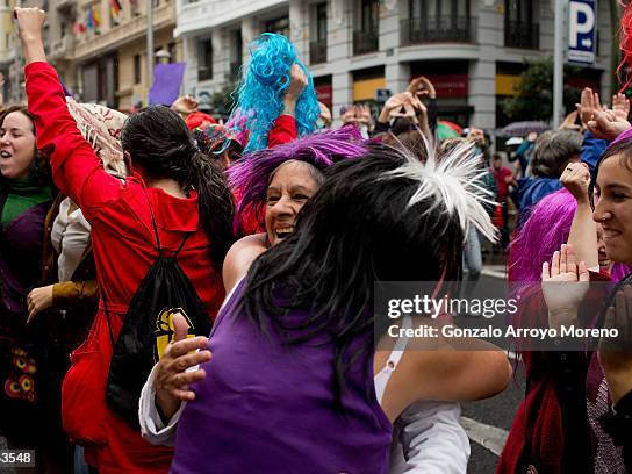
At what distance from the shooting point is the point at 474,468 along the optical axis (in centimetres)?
394

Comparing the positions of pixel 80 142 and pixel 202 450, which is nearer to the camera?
pixel 202 450

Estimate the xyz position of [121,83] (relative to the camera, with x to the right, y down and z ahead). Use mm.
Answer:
(-9116, -7211, 37654)

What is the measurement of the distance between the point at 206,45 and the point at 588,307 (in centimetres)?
3181

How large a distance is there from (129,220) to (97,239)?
150 millimetres

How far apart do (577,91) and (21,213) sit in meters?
20.7

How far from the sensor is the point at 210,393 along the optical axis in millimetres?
1411

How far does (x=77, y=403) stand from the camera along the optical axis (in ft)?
8.08

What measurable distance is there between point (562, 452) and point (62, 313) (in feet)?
6.87

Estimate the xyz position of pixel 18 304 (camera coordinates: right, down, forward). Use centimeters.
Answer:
(-126, 29, 339)

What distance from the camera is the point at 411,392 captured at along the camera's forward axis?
1467 millimetres

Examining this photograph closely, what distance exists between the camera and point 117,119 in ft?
10.2

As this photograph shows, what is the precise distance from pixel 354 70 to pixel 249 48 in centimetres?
2273

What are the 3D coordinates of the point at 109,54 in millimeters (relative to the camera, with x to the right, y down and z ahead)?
(-9732, -8635, 37931)

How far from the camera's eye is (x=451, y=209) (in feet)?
4.64

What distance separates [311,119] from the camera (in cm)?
312

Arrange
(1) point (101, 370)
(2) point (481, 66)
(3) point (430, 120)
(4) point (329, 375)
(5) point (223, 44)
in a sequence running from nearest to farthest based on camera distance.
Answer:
(4) point (329, 375) → (1) point (101, 370) → (3) point (430, 120) → (2) point (481, 66) → (5) point (223, 44)

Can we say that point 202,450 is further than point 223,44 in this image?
No

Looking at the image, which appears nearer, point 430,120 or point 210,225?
point 210,225

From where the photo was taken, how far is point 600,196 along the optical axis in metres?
1.71

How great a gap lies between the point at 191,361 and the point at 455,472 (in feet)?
1.74

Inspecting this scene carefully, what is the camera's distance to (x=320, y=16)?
88.8ft

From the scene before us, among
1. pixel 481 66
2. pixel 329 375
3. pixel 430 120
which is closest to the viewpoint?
pixel 329 375
